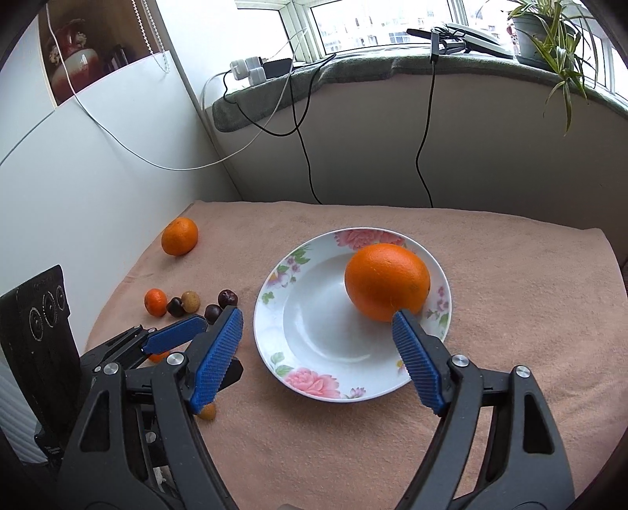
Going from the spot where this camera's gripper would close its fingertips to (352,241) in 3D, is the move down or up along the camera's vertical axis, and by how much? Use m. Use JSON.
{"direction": "up", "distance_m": 0.044}

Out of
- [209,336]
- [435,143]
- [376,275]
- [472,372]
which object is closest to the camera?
[472,372]

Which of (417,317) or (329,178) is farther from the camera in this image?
(329,178)

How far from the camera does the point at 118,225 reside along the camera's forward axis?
365 mm

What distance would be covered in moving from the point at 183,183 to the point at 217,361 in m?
0.539

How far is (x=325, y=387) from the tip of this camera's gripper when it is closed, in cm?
7.7

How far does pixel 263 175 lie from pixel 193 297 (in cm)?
37.3

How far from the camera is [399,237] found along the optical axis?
23.6 centimetres

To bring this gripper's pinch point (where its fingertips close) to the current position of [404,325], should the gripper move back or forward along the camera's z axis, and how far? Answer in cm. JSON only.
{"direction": "back", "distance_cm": 3.4}

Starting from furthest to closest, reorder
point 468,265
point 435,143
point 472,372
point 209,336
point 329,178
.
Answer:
point 329,178 > point 435,143 > point 468,265 > point 209,336 > point 472,372

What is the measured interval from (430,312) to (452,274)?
0.066 meters

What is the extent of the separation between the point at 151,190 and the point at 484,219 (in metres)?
0.604

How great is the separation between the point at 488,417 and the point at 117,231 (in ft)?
2.003

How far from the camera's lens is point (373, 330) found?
0.206 m

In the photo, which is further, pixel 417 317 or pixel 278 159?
pixel 278 159

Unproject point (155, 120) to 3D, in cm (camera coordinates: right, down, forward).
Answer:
(-35.4, -28.3, 39.2)

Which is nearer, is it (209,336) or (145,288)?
(209,336)

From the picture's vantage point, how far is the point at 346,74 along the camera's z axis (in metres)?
0.318

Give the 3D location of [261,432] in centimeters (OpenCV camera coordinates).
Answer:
(-4.7, 16.2, 16.2)

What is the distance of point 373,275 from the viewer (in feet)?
0.585

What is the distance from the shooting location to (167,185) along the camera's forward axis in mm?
462

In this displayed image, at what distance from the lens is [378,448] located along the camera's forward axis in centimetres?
13.2

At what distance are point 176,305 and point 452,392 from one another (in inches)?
12.85

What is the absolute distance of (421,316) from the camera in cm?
18.7

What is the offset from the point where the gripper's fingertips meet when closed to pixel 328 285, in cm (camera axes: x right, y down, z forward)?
(1.2, 0.2, 12.4)

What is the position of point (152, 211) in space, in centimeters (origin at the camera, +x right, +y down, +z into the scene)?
(-35.5, -7.9, 43.6)

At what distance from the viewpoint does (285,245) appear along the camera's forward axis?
0.326m
